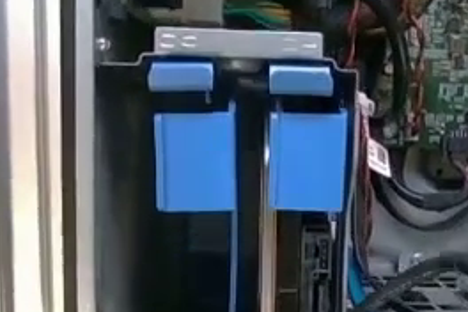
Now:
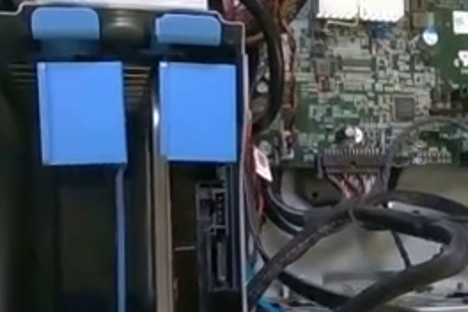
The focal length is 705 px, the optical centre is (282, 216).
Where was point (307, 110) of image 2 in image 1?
[437, 89]
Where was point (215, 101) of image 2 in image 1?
[324, 153]
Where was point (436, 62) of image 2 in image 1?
out of view
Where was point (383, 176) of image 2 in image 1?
out of view
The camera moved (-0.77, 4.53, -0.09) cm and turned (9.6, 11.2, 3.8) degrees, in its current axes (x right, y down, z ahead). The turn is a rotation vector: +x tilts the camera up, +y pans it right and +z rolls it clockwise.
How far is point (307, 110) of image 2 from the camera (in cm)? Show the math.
In image 1: (437, 89)
Lens distortion: small
With the camera's turn undone = (437, 89) rotated by (-9.6, -11.2, -3.8) degrees = (291, 205)
Disparity in y = 205 − 110 = 95 px
Pixels from centre = 205 − 216 = -11 px
Depth = (focal length × move down − pixels from centre × move ahead) / disparity = (705 × 4.53 − (-11) × (-0.09)) / 95 = (3193.65 − 0.99) / 95 = 3192.66 / 95 = 33.6 cm
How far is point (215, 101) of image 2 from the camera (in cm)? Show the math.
In image 1: (324, 153)
Lens distortion: small
With the camera's turn undone = (324, 153) rotated by (-9.6, -11.2, -3.8) degrees = (185, 274)
Disparity in y = 274 − 101 = 173 px
Pixels from centre = 274 − 216 = 58 px
Depth = (focal length × move down − pixels from centre × move ahead) / disparity = (705 × 4.53 − 58 × (-0.09)) / 173 = (3193.65 − (-5.22)) / 173 = 3198.87 / 173 = 18.5 cm
